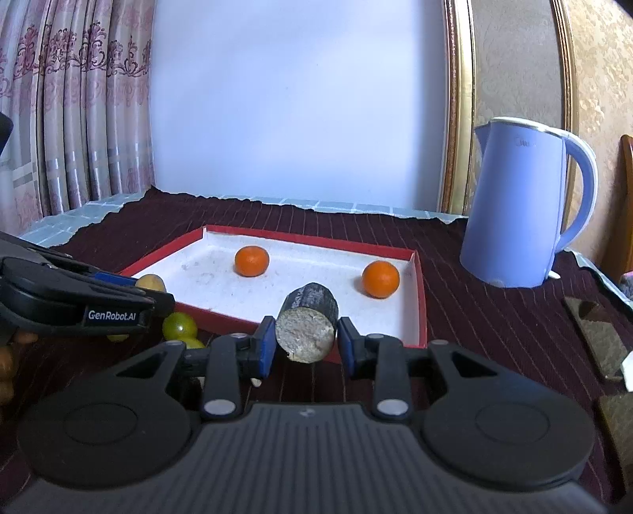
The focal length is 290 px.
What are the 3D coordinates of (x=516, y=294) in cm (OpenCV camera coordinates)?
(26.8, 5.6, 30.7)

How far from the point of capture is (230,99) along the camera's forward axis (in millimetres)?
969

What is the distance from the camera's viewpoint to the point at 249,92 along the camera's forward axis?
0.935 meters

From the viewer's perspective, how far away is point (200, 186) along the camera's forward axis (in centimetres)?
115.4

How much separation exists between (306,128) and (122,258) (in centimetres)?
72.8

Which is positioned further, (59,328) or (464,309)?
(464,309)

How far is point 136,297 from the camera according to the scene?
5.53 inches

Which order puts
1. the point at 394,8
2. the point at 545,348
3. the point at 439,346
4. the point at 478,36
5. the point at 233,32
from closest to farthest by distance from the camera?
the point at 439,346, the point at 545,348, the point at 478,36, the point at 394,8, the point at 233,32

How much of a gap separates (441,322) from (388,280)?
7.4 cm

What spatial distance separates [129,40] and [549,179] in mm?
1559

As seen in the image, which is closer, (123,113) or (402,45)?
(402,45)

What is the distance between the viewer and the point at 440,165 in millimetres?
815

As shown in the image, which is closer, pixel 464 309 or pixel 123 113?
pixel 464 309

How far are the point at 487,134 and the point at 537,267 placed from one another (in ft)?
0.658

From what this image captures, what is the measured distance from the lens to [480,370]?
68 mm

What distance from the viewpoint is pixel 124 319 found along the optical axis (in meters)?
0.129

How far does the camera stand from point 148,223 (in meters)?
0.561

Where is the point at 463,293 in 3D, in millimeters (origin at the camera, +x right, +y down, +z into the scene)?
(194, 52, 327)

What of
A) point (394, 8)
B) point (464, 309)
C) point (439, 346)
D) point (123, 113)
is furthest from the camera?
point (123, 113)

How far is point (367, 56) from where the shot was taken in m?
0.759

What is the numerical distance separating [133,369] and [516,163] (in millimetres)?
419

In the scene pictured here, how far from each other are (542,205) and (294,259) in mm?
354

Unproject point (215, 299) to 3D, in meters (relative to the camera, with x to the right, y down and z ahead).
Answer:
(-0.103, 0.054, 0.316)
